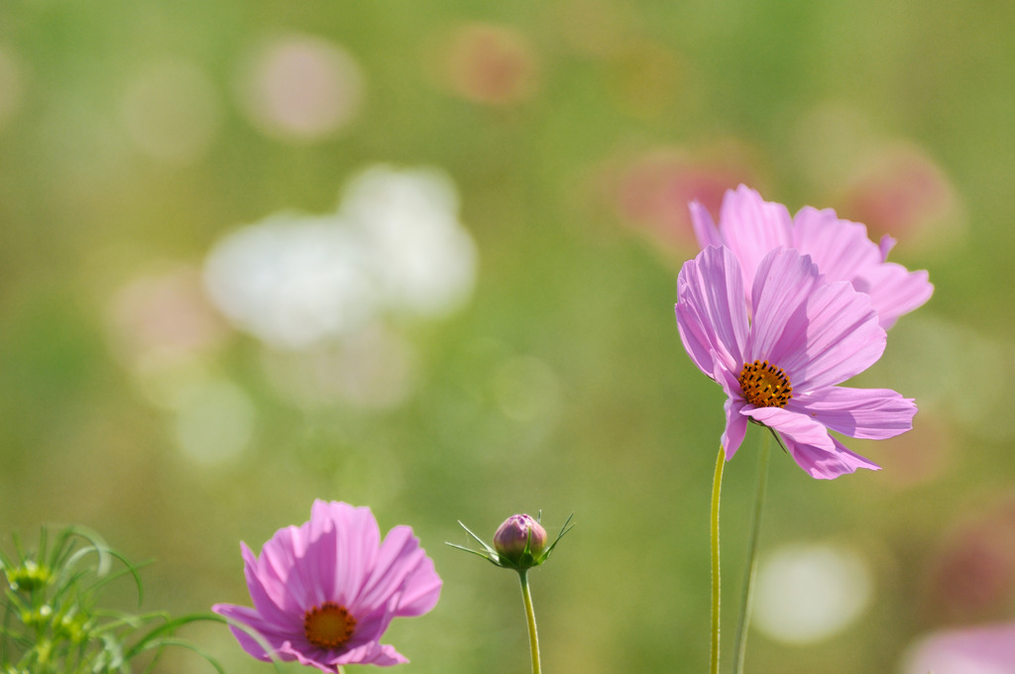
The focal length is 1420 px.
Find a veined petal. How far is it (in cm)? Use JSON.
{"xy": [811, 444], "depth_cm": 34.5}
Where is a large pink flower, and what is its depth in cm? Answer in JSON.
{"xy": [816, 242], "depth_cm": 40.1}
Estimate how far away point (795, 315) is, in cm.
37.1
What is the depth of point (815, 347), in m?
0.37
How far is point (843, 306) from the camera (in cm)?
36.0
